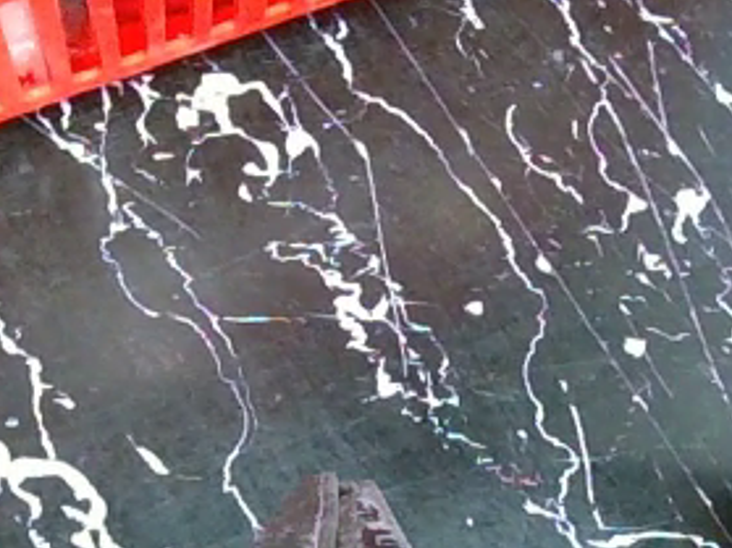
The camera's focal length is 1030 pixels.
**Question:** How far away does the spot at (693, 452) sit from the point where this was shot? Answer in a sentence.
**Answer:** The estimated depth of the spot at (693, 452) from the camera is 29.0 centimeters.

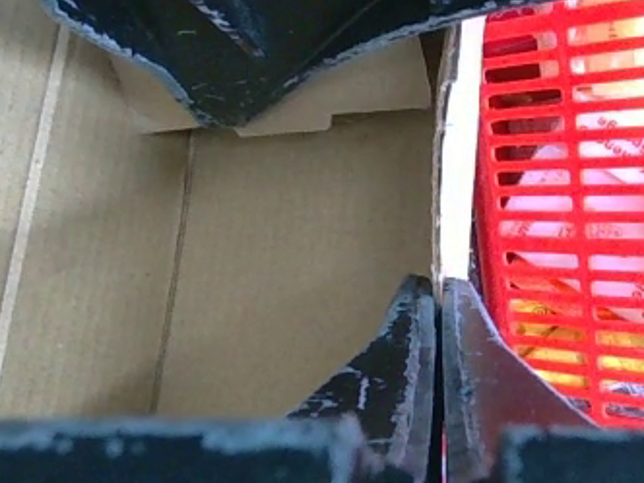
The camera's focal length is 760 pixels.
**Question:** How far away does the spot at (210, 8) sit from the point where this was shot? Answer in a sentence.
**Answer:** The estimated depth of the spot at (210, 8) from the camera is 13.7 centimeters.

